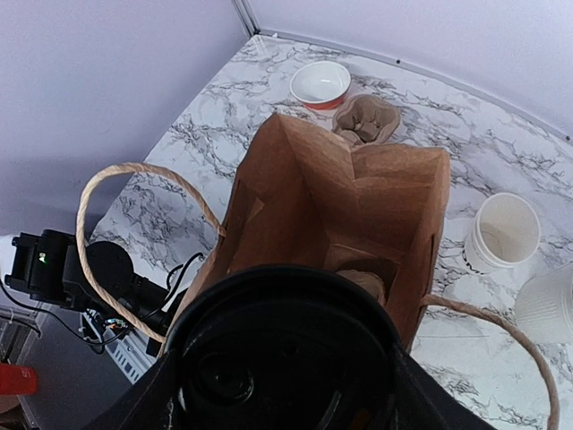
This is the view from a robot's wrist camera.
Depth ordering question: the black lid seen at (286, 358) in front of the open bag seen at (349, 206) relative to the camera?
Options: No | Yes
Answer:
Yes
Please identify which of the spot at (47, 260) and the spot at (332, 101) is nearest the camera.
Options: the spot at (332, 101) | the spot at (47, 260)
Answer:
the spot at (47, 260)
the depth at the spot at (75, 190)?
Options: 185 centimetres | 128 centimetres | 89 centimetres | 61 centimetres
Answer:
61 centimetres
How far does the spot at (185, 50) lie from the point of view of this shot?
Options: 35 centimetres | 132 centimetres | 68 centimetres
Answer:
68 centimetres
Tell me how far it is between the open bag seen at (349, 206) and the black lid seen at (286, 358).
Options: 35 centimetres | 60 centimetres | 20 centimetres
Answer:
20 centimetres
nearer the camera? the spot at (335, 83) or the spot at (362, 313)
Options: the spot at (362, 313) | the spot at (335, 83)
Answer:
the spot at (362, 313)
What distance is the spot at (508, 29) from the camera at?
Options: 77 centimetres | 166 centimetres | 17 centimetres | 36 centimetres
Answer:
36 centimetres
